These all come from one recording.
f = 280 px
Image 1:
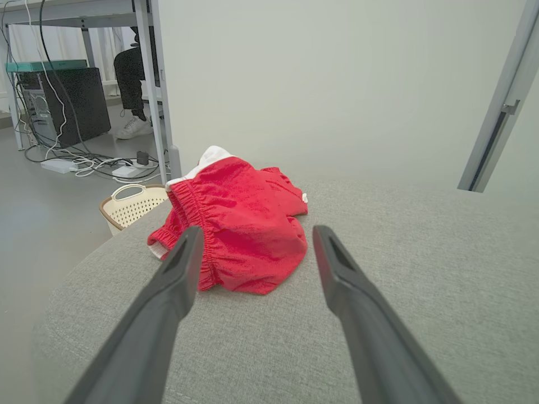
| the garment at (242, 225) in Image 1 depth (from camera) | 0.241 m |
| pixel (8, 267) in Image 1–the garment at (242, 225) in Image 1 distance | 1.122 m |
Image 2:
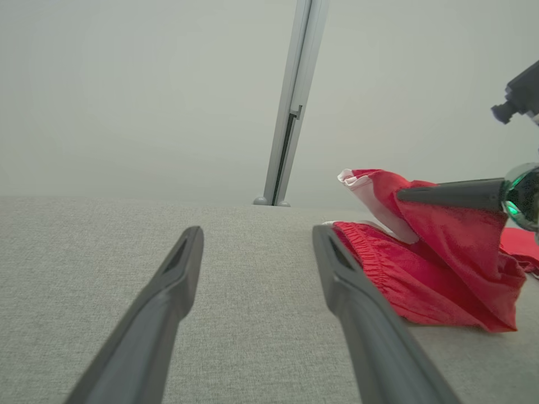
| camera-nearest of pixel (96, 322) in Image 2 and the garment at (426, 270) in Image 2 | Pixel (96, 322) in Image 2 |
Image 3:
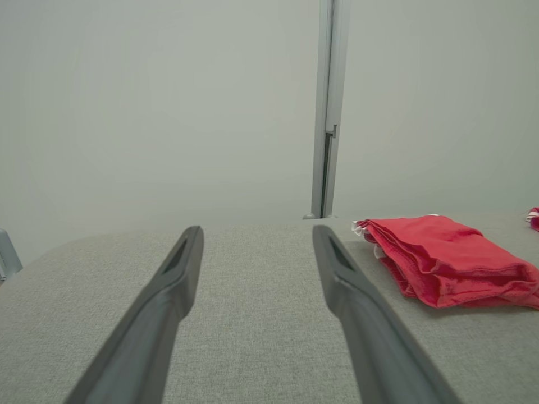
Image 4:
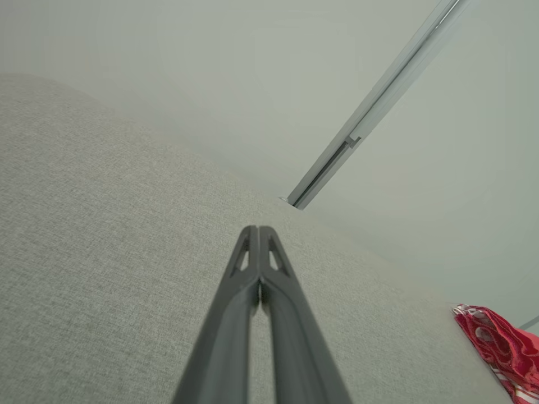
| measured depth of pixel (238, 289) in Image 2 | 0.269 m |
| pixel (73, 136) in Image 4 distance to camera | 0.309 m |
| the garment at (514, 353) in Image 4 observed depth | 0.415 m |
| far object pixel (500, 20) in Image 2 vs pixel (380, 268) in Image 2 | Pixel (500, 20) in Image 2 |
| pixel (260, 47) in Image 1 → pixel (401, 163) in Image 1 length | 0.546 m |
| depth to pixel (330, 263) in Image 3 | 0.085 m |
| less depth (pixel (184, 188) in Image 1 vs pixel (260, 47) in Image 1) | Pixel (184, 188) in Image 1 |
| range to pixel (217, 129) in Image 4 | 0.766 m |
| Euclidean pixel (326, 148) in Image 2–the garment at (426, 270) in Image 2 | 0.549 m |
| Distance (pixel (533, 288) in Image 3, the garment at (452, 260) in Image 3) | 0.075 m |
